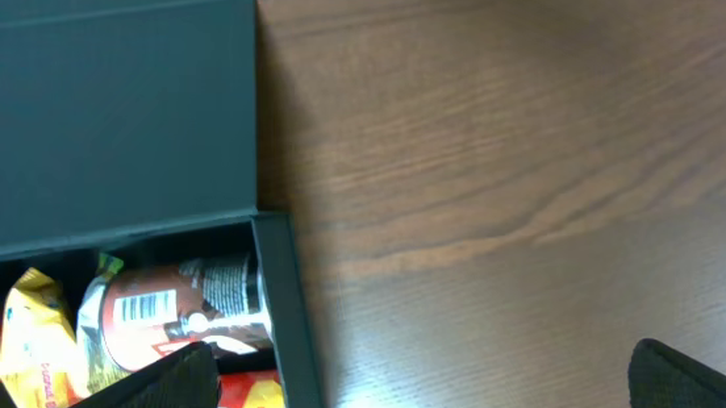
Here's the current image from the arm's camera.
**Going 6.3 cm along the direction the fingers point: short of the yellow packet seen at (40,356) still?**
yes

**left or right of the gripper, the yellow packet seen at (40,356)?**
left

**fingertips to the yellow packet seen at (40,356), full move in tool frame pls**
23.7 cm left, then 11.8 cm down, then 13.1 cm forward

